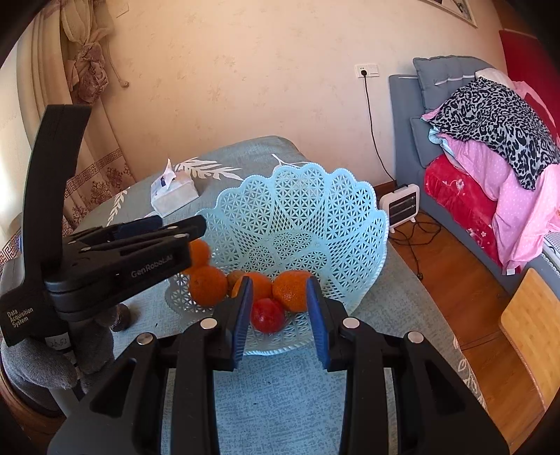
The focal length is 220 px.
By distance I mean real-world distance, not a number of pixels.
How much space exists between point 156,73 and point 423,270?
1.772m

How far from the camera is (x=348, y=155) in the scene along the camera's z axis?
1.294m

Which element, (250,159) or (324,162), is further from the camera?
(324,162)

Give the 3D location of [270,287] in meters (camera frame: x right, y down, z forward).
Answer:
(-0.006, 0.049, 0.178)

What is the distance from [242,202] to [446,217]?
130.1cm

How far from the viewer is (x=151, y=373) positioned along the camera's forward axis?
5.0 centimetres

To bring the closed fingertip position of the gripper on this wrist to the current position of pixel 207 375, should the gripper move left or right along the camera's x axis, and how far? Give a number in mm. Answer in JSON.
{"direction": "left", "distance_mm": 23}

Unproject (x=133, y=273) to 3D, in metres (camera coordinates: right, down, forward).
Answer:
(-0.069, 0.021, 0.085)

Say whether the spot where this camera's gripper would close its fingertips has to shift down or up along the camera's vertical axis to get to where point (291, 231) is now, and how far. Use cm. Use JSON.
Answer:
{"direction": "up", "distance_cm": 3.4}

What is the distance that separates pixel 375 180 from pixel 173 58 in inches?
60.52

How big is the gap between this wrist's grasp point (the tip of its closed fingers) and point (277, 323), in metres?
0.042

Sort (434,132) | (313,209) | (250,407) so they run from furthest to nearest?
(434,132) → (313,209) → (250,407)

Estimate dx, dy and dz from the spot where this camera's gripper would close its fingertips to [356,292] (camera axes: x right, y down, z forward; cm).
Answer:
(5.3, 0.6, 0.7)

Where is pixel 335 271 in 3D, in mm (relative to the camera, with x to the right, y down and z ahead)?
(55, 39, 196)

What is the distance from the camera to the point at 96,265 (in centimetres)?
6.9

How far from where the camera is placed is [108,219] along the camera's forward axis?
47.6 centimetres

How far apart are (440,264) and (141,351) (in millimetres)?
1278

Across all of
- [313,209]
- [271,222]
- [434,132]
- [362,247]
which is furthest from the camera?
[434,132]

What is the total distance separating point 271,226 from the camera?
0.272 meters

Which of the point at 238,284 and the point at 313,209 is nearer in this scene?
the point at 238,284

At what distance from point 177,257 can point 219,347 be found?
0.062m

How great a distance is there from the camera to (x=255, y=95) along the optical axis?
0.994m

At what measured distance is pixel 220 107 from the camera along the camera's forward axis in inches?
39.19

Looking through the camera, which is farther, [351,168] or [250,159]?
[351,168]

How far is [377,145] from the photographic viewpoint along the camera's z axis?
4.213ft

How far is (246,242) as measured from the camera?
0.267 meters

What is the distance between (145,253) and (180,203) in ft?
1.107
